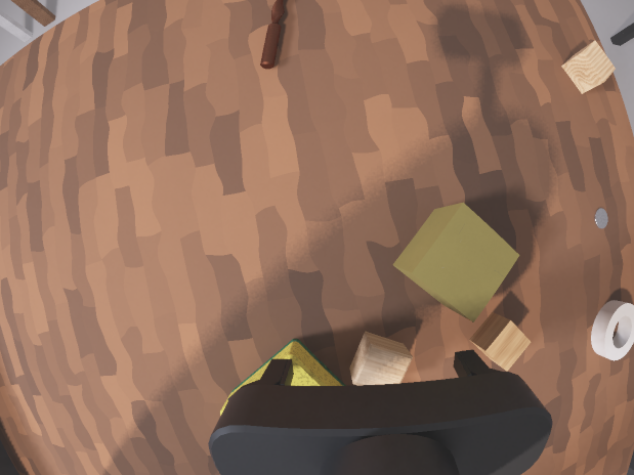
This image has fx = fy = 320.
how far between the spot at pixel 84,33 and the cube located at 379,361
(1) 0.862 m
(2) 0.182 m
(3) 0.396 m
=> 3
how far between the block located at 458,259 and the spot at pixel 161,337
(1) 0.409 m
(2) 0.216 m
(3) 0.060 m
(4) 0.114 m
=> 2
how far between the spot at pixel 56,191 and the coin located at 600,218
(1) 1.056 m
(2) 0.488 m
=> 2
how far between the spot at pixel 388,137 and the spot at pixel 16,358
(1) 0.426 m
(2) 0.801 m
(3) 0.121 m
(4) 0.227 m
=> 1
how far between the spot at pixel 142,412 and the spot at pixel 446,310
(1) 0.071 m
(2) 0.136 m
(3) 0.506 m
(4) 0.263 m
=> 4
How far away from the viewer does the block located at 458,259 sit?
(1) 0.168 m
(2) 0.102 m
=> 1
